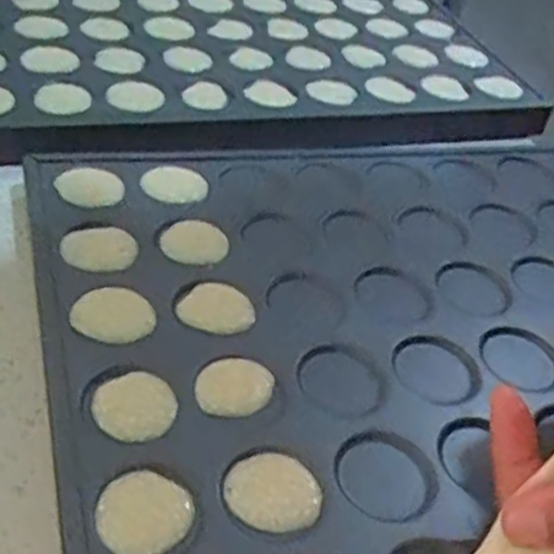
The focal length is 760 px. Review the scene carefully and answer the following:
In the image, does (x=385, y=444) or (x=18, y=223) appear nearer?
(x=385, y=444)

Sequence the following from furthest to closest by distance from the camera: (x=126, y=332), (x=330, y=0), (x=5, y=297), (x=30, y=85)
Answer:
(x=330, y=0) → (x=30, y=85) → (x=5, y=297) → (x=126, y=332)

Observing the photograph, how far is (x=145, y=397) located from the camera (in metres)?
0.279

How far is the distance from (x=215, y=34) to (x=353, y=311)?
25.5cm

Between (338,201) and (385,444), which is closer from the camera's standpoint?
(385,444)

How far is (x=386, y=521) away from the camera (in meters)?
0.261

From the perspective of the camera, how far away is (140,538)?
0.240 m

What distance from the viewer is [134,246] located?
1.113ft

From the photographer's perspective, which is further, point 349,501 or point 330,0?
point 330,0

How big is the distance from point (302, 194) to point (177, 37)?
169 millimetres

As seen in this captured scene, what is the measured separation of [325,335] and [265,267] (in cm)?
4.7

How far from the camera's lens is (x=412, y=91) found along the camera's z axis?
1.627 feet

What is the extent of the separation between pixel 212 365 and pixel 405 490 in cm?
8.6

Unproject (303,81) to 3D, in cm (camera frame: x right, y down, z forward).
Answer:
(1.7, -12.4, 48.2)

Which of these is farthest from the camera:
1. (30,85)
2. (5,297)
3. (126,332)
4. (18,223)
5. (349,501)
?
(30,85)

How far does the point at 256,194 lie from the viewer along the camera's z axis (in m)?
0.388

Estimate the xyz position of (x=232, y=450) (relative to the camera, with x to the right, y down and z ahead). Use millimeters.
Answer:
(-16, 62, 272)

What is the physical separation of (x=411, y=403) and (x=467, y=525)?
5.4 cm

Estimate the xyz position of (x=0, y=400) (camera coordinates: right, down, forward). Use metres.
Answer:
(-0.109, 0.049, 0.297)

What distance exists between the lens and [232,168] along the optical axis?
1.310ft

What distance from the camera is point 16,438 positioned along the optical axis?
0.937 ft

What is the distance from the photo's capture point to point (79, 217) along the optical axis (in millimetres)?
349

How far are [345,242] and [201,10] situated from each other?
24.4 cm
